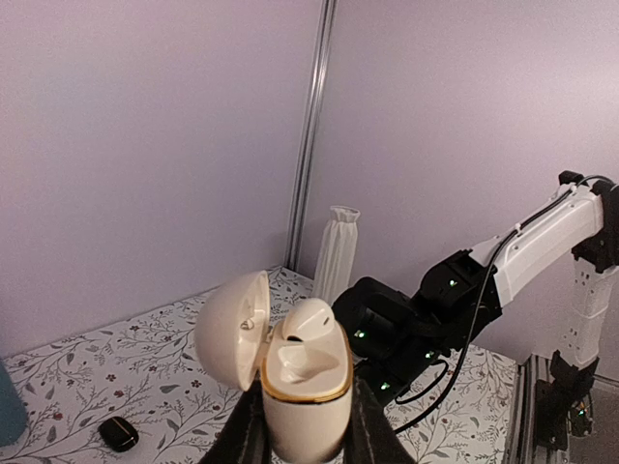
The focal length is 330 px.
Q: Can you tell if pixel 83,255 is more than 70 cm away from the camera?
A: No.
